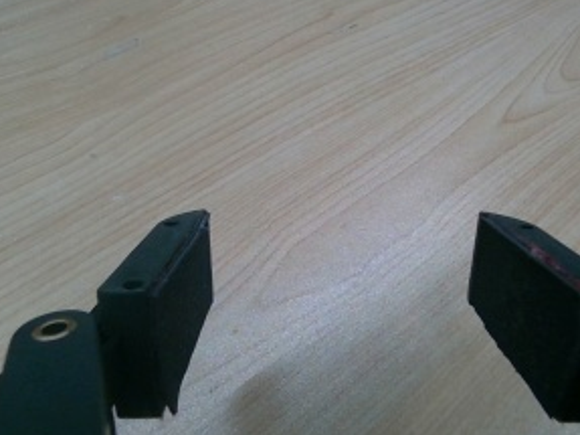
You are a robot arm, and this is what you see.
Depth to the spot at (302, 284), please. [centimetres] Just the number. 13.7
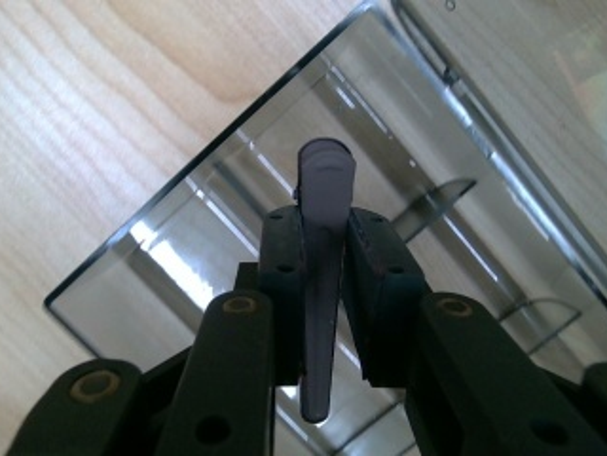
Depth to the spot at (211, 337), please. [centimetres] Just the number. 6.4
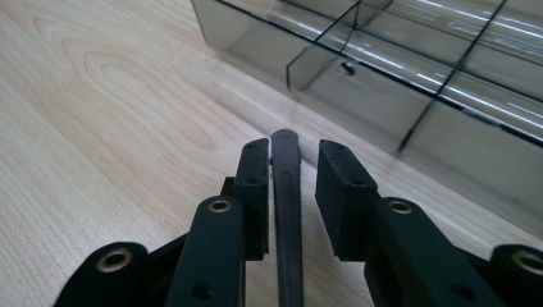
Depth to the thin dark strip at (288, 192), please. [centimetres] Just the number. 9.9
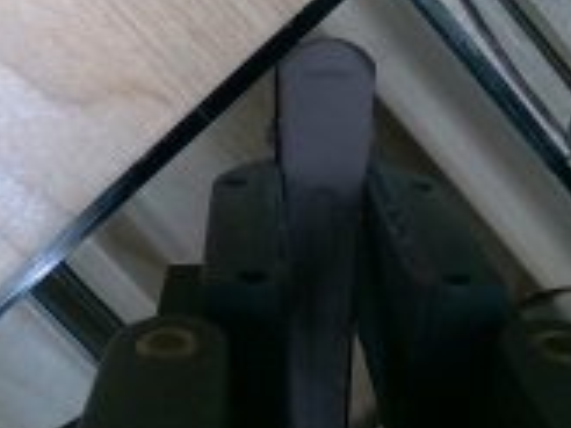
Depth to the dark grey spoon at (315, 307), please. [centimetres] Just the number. 9.7
